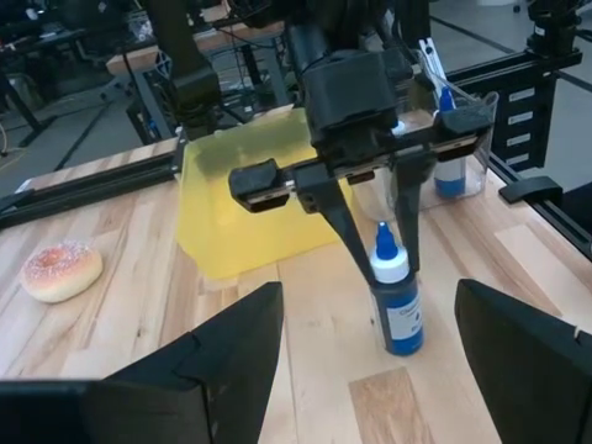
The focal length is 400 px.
What is the distance between the camera and pixel (348, 243), in cm? Answer in JSON. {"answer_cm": 27.0}
What is the distance between the camera and pixel (537, 243), in cm? Answer in JSON. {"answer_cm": 35.8}
What is the distance between the camera and pixel (16, 26), in cm? Answer in JSON. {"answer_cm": 388.0}
